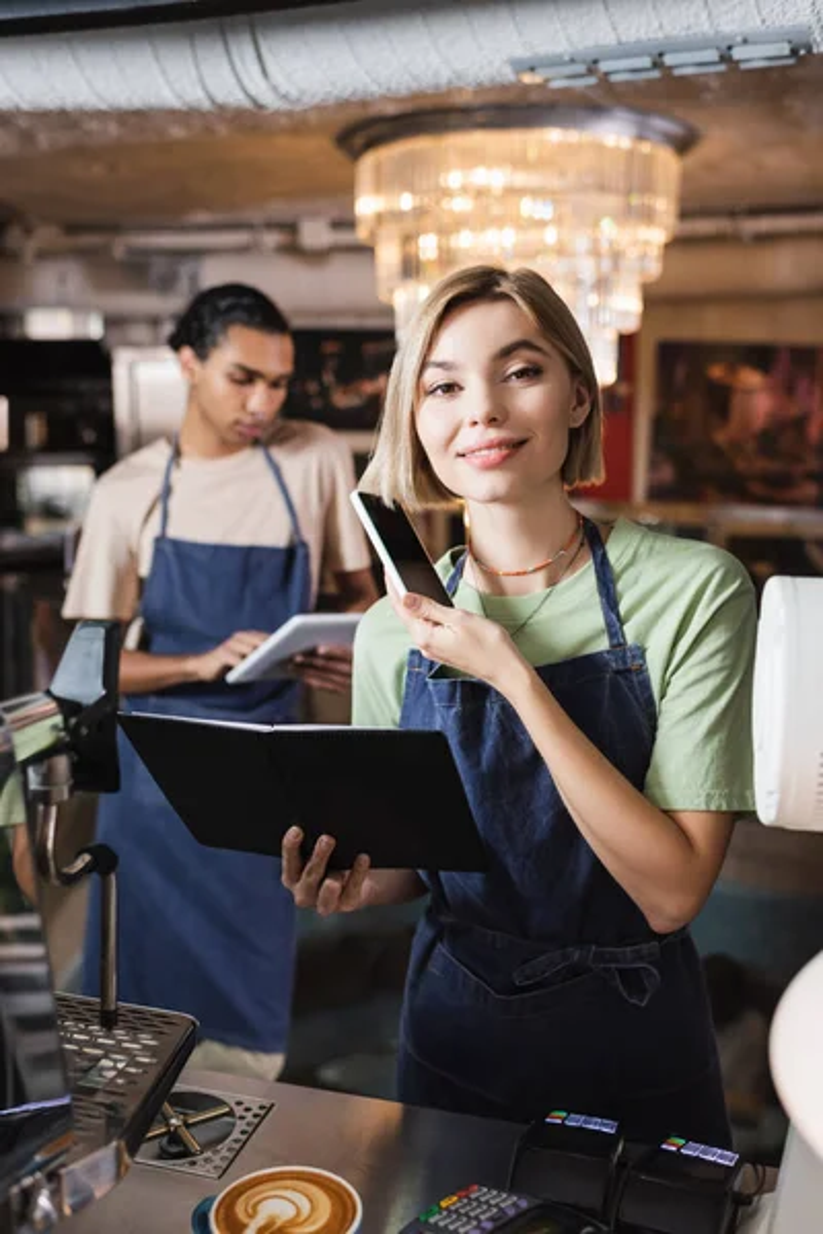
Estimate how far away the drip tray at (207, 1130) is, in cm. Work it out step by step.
Edges: (136, 1161), (273, 1101)
Physical size ≈ 16.1 cm
Size in the image = √((273 - 136)² + (1161 - 1101)²) = 150 px
Focal length ≈ 1360 px
Depth = focal length · physical size / size in the image = 1360 · 16.1 / 150 = 146.0 cm
